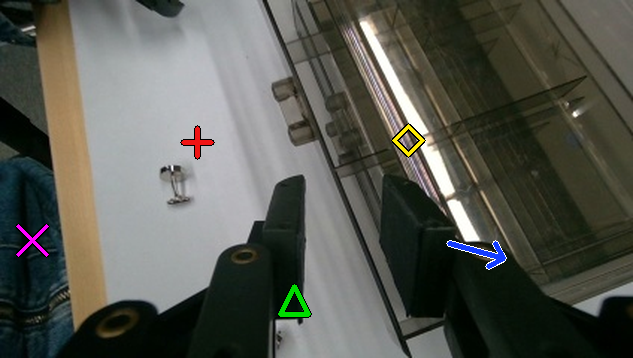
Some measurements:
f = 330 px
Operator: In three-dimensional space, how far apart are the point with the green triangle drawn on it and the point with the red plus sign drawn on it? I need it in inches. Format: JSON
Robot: {"estimate_in": 8.1}
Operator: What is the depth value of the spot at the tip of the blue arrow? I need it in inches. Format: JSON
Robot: {"estimate_in": 2.7}
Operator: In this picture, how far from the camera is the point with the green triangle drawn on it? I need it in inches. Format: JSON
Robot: {"estimate_in": 3.0}
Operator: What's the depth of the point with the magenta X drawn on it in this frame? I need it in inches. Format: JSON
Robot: {"estimate_in": 11.0}
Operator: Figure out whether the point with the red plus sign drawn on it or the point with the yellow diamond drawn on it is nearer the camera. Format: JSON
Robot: {"estimate": "point with the yellow diamond drawn on it"}
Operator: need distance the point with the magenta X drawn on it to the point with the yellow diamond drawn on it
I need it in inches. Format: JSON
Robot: {"estimate_in": 12.8}
